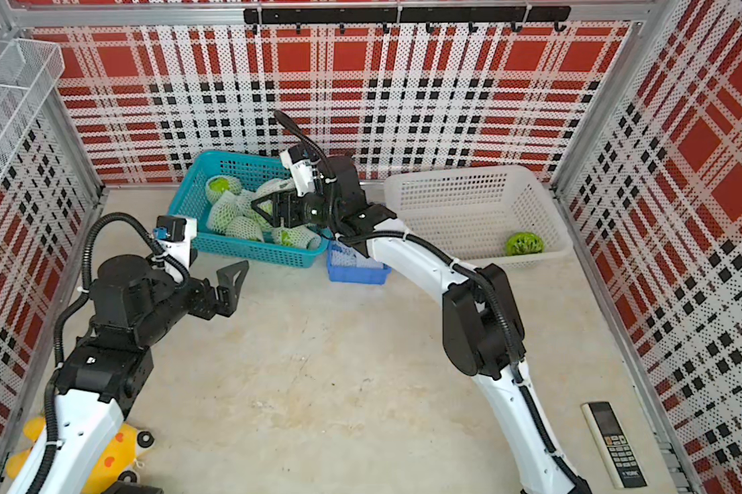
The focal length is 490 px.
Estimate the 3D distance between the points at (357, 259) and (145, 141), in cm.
58.2
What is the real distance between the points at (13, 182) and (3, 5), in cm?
31.9
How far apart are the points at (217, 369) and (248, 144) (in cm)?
54.5
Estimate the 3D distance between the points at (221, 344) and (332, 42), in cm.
64.2
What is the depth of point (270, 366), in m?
0.93
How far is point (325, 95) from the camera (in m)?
1.09
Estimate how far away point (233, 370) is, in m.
0.93
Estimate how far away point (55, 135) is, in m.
1.10
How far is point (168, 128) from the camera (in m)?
1.15
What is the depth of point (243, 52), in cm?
100.3
